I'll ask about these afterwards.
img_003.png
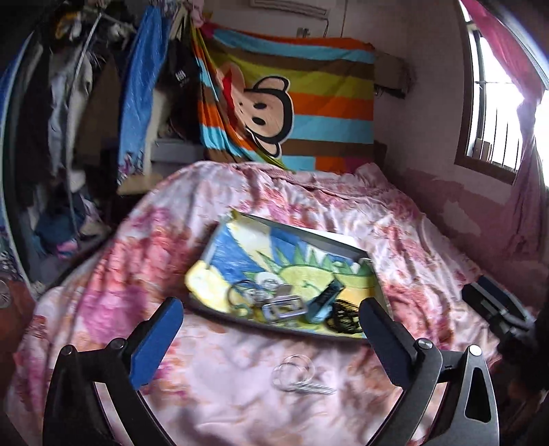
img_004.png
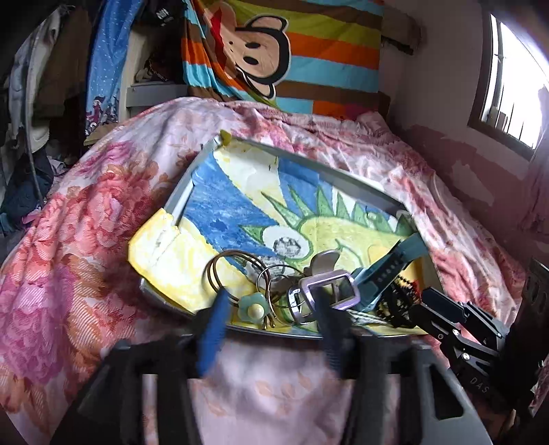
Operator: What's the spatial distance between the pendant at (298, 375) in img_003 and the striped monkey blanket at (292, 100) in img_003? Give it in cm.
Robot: approx 166.7 centimeters
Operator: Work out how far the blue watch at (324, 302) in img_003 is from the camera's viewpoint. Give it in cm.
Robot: Estimated at 30.5 centimeters.
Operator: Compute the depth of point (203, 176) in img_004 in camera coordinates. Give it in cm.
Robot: Somewhere near 23.3 centimeters.
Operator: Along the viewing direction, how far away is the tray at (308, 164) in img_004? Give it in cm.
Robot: Approximately 30.4 centimeters.
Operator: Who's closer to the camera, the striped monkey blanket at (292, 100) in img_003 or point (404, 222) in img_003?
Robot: The closer one is point (404, 222) in img_003.
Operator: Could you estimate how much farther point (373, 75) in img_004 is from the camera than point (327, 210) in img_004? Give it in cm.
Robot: Estimated 81.4 centimeters.
